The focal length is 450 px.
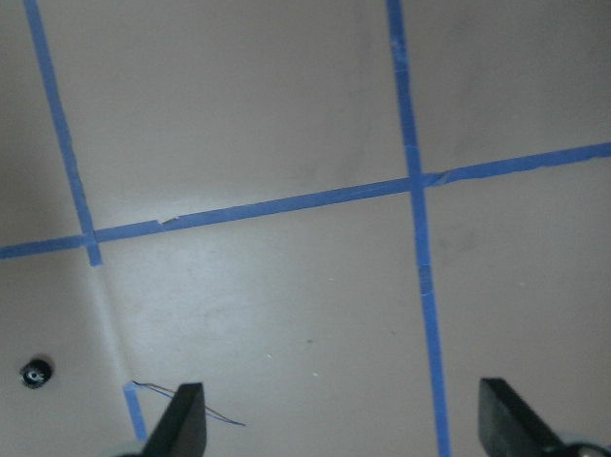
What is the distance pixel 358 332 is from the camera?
1.147 ft

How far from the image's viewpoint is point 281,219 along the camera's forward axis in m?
0.333

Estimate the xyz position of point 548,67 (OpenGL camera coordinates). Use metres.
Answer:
(0.163, 0.108, -0.301)

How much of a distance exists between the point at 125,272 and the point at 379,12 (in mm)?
264

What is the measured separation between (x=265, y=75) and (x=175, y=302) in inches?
7.26

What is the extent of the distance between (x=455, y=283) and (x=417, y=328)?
0.149 feet

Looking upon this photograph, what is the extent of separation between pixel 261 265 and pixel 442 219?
138 mm

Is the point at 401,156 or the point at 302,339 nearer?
the point at 401,156

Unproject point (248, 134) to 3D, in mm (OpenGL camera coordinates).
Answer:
(-40, 67, -321)

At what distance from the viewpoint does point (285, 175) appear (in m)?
0.326

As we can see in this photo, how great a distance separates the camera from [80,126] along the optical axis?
1.069 ft

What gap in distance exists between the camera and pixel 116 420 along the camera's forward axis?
1.240 ft

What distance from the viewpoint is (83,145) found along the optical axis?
0.329 meters

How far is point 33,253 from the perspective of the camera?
0.349 meters

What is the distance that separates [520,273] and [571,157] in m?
0.089

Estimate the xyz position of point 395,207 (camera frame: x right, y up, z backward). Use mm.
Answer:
(65, 15, -327)

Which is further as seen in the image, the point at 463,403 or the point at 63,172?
the point at 463,403

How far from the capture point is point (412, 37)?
30.1cm

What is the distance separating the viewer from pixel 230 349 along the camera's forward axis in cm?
35.8

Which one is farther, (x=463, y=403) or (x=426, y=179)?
(x=463, y=403)

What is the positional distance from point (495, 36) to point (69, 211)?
32.8 cm
